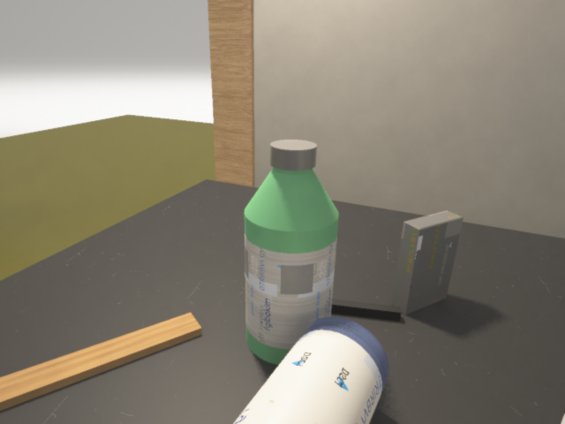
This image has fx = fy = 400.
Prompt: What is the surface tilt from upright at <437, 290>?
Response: Approx. 0 deg

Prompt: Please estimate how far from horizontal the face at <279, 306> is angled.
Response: Approx. 90 deg

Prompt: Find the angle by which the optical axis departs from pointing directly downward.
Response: Approx. 67 deg

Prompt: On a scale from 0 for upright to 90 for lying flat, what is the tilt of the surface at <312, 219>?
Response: Approx. 33 deg

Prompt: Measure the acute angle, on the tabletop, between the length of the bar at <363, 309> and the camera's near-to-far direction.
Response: Approx. 81 deg

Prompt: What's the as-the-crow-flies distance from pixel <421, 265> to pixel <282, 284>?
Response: Approx. 133 mm

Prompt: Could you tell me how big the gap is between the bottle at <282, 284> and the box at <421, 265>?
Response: Approx. 70 mm

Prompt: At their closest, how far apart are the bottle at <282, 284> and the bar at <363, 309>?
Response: Approx. 8 mm

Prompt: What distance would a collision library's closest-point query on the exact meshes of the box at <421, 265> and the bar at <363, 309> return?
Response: Approx. 5 mm

